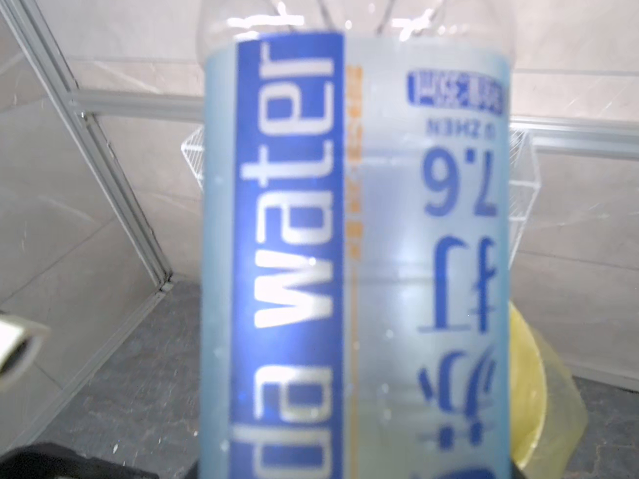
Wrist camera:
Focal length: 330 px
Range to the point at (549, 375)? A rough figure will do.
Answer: 28 centimetres
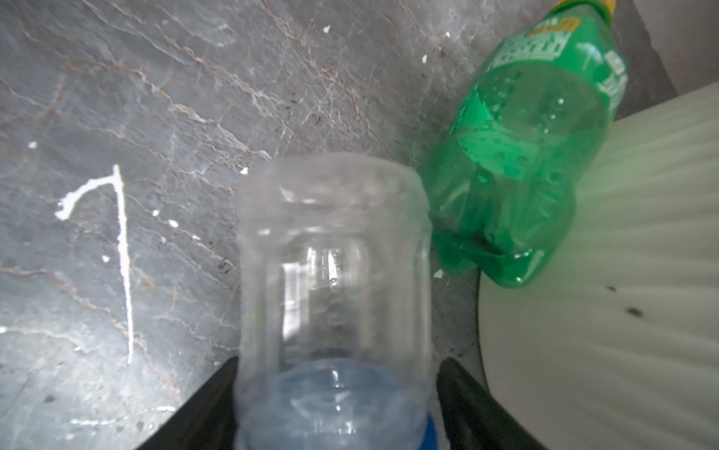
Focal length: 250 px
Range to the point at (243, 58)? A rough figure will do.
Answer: 11 centimetres
